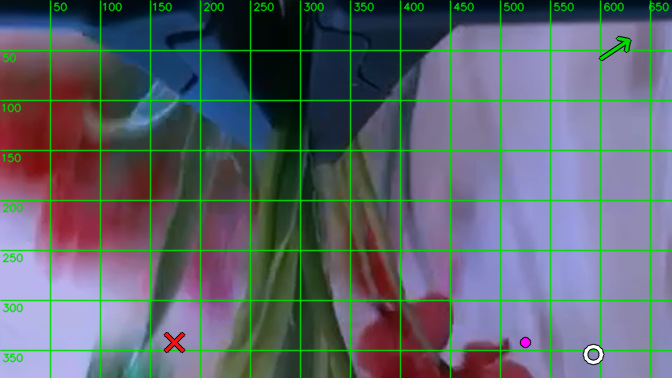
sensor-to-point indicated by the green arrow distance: 260 mm.
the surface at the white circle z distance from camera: 441 mm.
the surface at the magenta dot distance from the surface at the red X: 264 mm.
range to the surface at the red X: 388 mm.
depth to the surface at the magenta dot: 425 mm.
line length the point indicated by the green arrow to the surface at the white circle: 283 mm.
